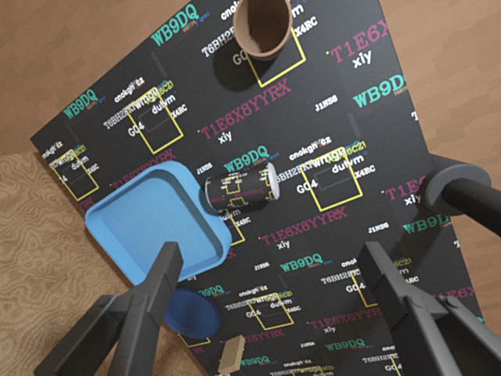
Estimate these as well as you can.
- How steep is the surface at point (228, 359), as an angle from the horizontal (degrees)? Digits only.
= 90
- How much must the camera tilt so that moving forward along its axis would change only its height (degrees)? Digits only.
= 21
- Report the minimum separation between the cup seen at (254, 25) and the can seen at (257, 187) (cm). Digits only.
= 15
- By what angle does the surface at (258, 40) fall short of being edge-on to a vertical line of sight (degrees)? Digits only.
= 90
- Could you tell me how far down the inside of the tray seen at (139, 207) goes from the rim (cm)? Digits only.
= 3
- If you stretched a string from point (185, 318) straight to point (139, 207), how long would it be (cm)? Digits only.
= 33
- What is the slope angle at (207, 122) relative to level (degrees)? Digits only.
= 0
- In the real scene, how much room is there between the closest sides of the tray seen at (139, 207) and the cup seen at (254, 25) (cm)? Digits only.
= 23
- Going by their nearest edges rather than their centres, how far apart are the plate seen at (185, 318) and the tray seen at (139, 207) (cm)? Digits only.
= 3
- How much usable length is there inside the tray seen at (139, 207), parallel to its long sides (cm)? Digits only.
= 26
